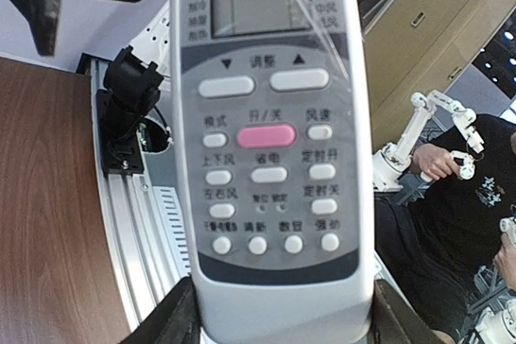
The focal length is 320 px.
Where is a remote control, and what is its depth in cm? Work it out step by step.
Location: (270, 127)
Endpoints: (175, 140), (369, 127)
Span in pixels = √((369 - 175)² + (140 - 127)²) = 194 px
Actual span ≈ 5.1 cm
Depth = focal length × actual span / span in pixels = 320 × 5.1 / 194 = 8.4 cm
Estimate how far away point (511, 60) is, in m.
3.835
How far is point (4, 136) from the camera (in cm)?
34.1
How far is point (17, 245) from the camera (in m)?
0.263
